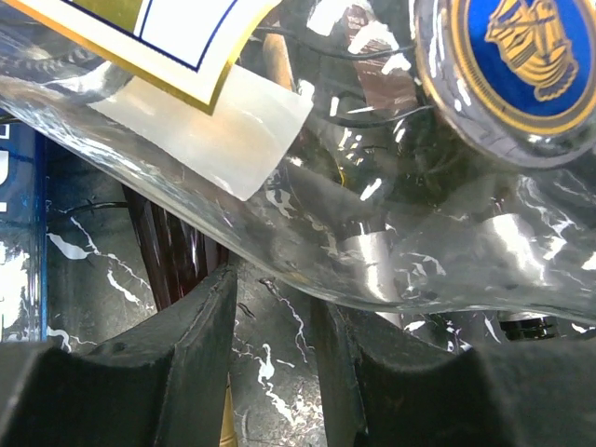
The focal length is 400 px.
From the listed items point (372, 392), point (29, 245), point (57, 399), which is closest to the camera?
point (57, 399)

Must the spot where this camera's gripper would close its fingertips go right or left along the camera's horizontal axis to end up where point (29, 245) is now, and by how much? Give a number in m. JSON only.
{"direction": "left", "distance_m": 0.107}

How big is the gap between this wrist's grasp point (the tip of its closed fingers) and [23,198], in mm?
119

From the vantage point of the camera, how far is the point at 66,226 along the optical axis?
0.24m

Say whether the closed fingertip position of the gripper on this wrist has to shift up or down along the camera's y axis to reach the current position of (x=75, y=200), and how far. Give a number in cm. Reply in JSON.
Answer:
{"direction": "up", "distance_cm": 3.3}

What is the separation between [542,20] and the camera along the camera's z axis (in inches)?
2.67

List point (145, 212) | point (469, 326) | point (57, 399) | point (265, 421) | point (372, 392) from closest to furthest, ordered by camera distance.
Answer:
point (57, 399), point (372, 392), point (145, 212), point (265, 421), point (469, 326)

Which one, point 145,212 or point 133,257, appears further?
point 133,257

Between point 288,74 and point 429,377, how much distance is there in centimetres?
5.9

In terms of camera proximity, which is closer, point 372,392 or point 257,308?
point 372,392

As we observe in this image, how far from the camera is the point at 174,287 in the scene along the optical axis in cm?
19.8

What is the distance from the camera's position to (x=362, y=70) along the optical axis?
0.255 feet

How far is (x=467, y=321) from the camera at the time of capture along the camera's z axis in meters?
0.28

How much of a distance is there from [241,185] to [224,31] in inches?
1.19

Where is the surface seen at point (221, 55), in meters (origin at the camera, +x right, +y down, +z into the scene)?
(-0.015, -0.032, 0.076)

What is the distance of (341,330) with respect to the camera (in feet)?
0.29

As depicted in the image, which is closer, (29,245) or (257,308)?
(29,245)

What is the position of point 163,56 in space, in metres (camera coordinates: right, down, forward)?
(-0.026, -0.032, 0.076)

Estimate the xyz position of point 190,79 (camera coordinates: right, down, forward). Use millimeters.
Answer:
(-21, -28, 77)

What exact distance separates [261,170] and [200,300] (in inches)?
1.63

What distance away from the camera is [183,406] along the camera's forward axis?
0.07 m

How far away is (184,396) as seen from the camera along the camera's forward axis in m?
0.07

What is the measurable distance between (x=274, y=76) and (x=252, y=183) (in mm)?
22

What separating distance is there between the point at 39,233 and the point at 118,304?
7.4 centimetres

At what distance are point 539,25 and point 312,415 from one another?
227mm

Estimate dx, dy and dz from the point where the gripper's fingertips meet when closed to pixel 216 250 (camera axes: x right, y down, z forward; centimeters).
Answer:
(-3.3, -0.5, 6.0)

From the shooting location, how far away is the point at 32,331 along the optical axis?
0.16 m
